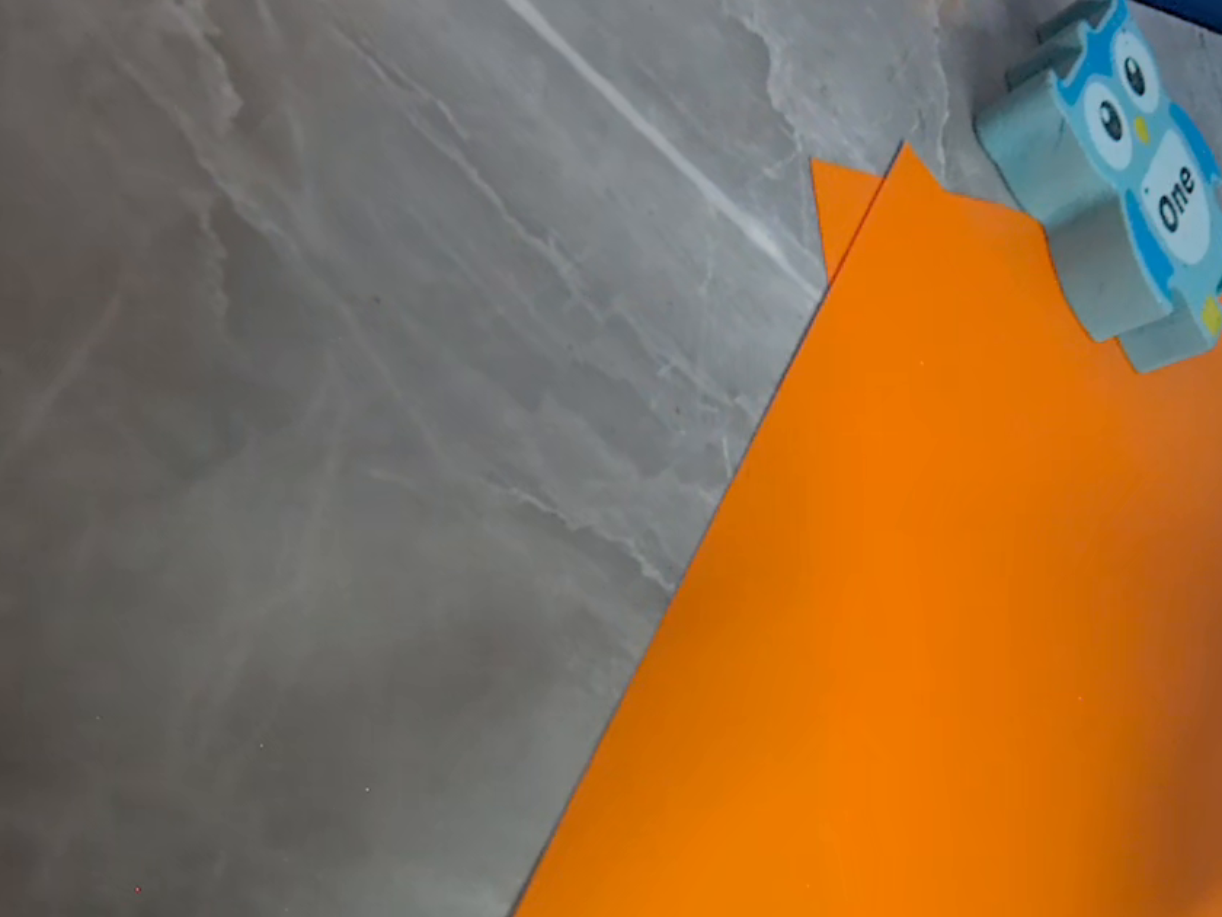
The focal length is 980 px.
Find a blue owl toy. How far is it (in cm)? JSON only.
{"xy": [1087, 137], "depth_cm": 19.8}
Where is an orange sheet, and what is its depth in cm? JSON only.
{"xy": [981, 840], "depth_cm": 17.2}
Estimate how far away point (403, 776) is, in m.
0.112
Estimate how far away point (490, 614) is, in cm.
12.1
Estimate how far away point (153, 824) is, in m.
0.096
